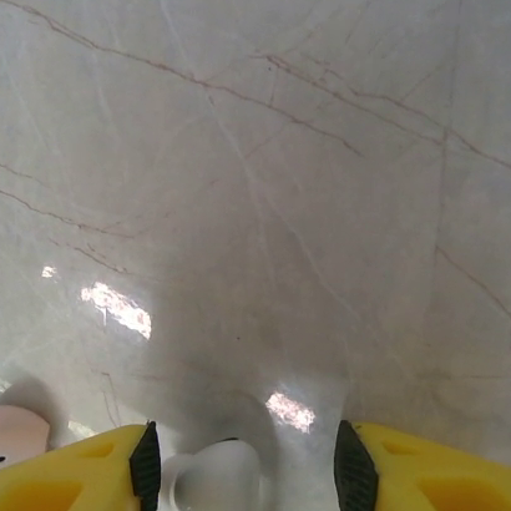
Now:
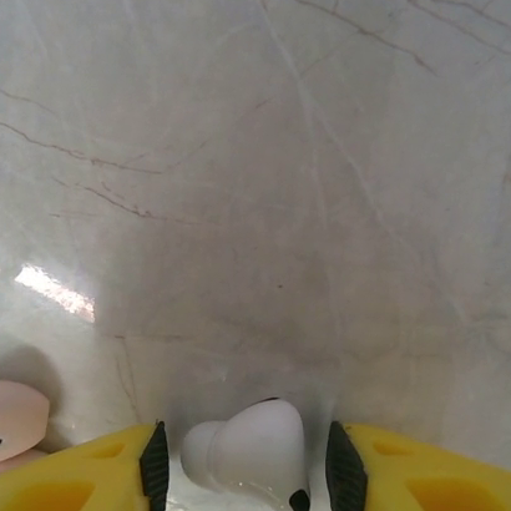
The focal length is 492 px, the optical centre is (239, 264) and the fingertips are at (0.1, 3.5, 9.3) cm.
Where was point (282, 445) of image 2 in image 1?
[239, 481]
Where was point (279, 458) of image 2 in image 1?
[236, 493]
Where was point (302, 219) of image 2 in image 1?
[254, 280]
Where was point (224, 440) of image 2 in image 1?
[190, 473]
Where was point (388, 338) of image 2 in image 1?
[338, 390]
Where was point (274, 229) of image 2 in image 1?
[231, 288]
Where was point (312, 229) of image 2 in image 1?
[263, 289]
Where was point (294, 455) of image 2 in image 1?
[249, 492]
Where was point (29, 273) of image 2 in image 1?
[33, 316]
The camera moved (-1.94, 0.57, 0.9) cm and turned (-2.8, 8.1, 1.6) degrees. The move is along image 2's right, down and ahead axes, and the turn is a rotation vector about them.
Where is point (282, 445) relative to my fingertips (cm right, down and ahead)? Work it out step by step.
Same point in image 1: (239, 481)
Lens distortion: small
With the camera's turn undone = (239, 481) rotated by (2.8, -8.1, -1.6) degrees = (175, 456)
Disparity in x = 175 - 282 = -107 px
Pixels from centre = 175 - 239 = -64 px
Depth = (focal length * move right - pixels from centre * move ahead) / disparity = (492 * (-1.94) - (-64) * 0.9) / (-107) = (-954.48 - (-57.6)) / (-107) = -896.88 / (-107) = 8.4 cm
Right of the camera = (x - centre x) * depth / focal length = (282 - 239) * 8.4 / 492 = 0.7 cm
Down from the camera = (y - centre y) * depth / focal length = (445 - 264) * 8.4 / 492 = 3.1 cm
From the fingertips = (right, down, depth) - fingertips = (0.7, 3.1, 8.4) - (0.1, 3.5, 9.3) = (0.6, -0.4, -0.9) cm
Would the fingertips close on that exact spot? yes
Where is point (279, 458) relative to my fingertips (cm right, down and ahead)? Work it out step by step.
Same point in image 1: (236, 493)
Lens distortion: small
With the camera's turn undone = (236, 493) rotated by (2.8, -8.1, -1.6) degrees = (173, 467)
Disparity in x = 173 - 279 = -106 px
Pixels from centre = 173 - 239 = -66 px
Depth = (focal length * move right - pixels from centre * move ahead) / disparity = (492 * (-1.94) - (-66) * 0.9) / (-106) = (-954.48 - (-59.4)) / (-106) = -895.08 / (-106) = 8.4 cm
Right of the camera = (x - centre x) * depth / focal length = (279 - 239) * 8.4 / 492 = 0.7 cm
Down from the camera = (y - centre y) * depth / focal length = (458 - 264) * 8.4 / 492 = 3.3 cm
From the fingertips = (right, down, depth) - fingertips = (0.7, 3.3, 8.4) - (0.1, 3.5, 9.3) = (0.6, -0.2, -0.9) cm
Would the fingertips close on that exact spot? yes
